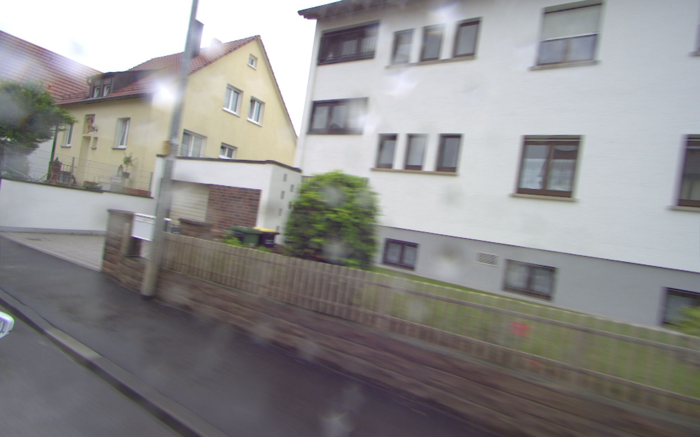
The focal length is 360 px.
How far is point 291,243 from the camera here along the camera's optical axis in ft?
14.1

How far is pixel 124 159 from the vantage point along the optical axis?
50.7ft

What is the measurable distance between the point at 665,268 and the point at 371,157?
21.5 feet

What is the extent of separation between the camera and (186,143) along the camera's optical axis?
18.1 meters

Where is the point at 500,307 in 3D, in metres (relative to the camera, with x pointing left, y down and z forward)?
(-2.14, 1.09, 5.19)

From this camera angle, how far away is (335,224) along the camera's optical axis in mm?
4030

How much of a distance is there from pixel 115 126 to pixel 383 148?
43.5 feet

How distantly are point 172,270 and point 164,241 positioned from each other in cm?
44

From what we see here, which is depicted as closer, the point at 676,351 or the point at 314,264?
the point at 314,264

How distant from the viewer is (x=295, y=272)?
401cm

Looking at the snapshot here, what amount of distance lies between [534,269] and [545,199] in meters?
1.42

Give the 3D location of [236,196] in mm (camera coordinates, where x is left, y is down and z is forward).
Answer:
(3493, -943, 10956)

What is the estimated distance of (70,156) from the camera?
18.7 metres

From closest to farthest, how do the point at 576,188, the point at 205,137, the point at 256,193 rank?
the point at 576,188
the point at 256,193
the point at 205,137

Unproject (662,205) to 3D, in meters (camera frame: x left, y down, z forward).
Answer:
(-5.55, -0.39, 6.41)

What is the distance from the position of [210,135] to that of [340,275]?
616 inches

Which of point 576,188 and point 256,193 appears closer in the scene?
point 576,188

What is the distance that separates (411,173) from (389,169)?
0.60m

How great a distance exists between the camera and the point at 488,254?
8050 millimetres

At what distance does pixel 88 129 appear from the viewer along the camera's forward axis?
18.1 meters

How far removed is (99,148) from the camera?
16.9 m

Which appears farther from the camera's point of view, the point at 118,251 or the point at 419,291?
the point at 118,251

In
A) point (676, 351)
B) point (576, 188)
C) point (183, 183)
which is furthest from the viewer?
point (183, 183)
